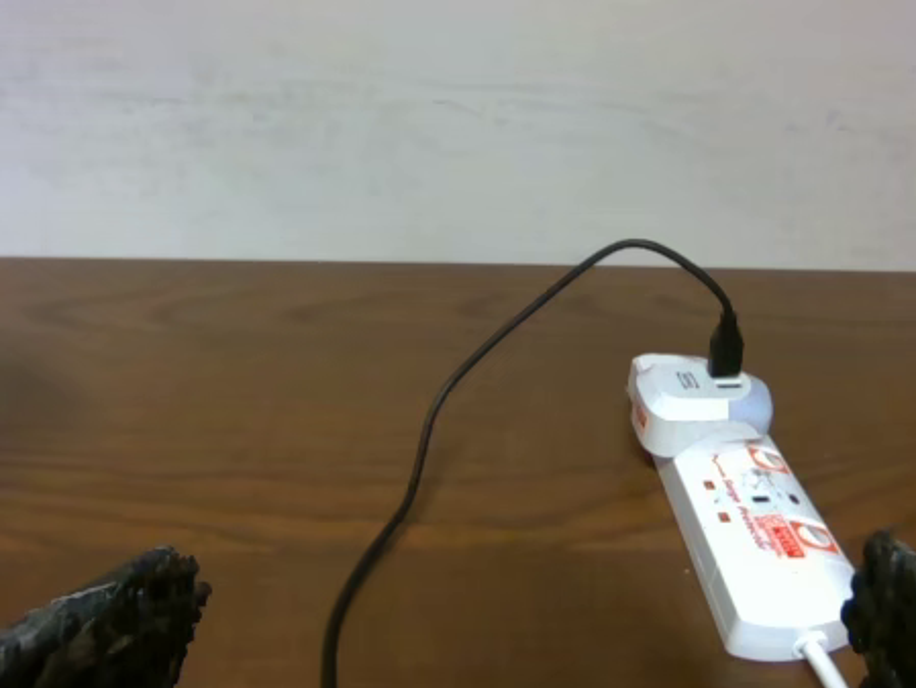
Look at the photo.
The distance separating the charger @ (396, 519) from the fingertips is 0.242 metres.
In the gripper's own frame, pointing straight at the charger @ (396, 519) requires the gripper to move down.
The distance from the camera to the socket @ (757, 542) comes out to 0.293 metres.
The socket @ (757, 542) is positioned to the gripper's right.
